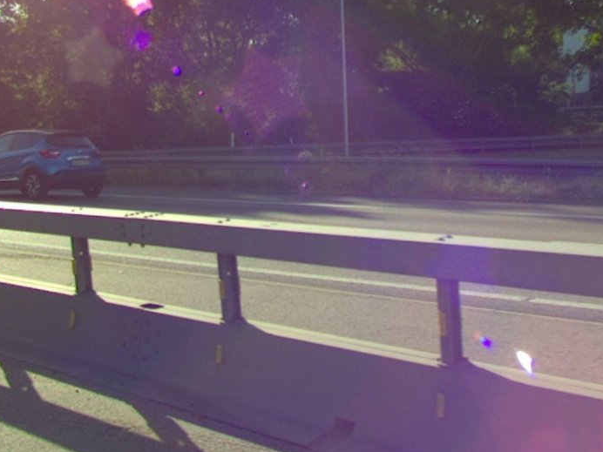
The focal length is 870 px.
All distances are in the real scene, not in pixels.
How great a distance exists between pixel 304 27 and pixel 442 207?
27480 mm

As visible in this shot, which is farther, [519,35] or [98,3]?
[519,35]

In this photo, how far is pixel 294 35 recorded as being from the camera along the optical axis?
42469mm

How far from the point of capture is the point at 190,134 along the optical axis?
1882 inches

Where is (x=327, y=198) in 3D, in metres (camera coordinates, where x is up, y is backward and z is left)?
(0.62, -19.43, -0.55)

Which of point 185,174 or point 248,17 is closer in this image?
point 185,174

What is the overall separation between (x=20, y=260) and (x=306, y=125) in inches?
1604

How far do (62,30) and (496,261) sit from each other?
3959 cm

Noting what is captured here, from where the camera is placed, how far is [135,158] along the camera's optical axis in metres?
18.1

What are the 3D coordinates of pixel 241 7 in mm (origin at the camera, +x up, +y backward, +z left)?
(10352, -41607, 2946)

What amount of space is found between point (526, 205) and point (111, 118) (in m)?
34.3

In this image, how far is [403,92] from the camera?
45429mm

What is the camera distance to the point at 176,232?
1182 centimetres

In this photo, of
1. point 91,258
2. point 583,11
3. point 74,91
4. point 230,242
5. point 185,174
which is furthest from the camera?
point 74,91

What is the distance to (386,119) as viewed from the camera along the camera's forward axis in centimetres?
4484

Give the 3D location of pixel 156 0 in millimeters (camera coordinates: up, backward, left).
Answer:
(11479, -44381, 7603)

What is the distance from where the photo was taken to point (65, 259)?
29.4 ft

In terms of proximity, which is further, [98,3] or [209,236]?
[98,3]

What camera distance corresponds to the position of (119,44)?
45108 mm

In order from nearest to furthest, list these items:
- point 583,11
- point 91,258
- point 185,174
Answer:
point 91,258, point 185,174, point 583,11

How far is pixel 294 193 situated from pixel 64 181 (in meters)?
5.38

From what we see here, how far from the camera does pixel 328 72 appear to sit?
145 ft

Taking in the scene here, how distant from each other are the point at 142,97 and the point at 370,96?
12.5m
